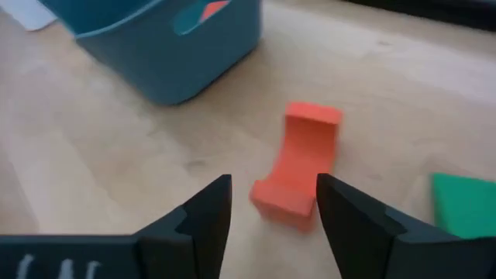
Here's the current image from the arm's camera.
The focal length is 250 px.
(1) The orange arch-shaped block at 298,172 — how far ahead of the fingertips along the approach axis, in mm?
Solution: approx. 24 millimetres
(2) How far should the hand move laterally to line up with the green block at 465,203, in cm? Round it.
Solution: right by 8 centimetres
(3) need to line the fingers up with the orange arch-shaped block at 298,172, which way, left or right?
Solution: right
